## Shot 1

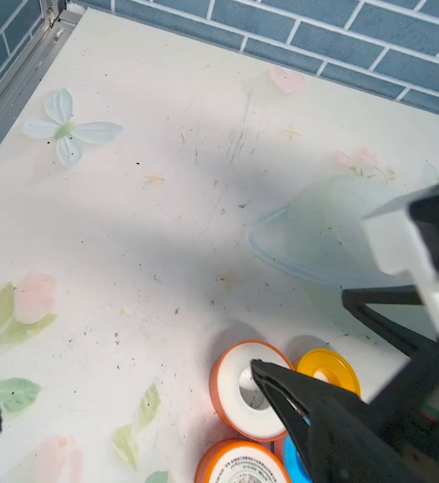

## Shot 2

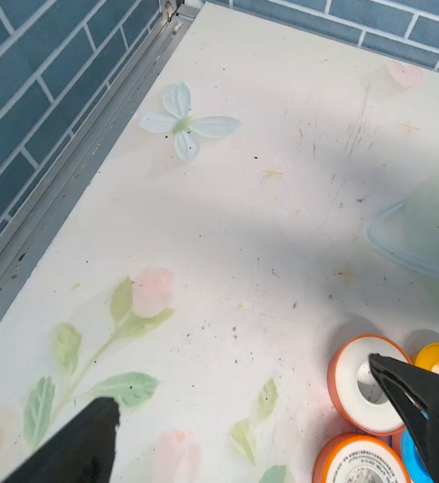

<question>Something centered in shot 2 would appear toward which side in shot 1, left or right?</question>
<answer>left</answer>
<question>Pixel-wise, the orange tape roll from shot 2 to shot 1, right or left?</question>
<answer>left</answer>
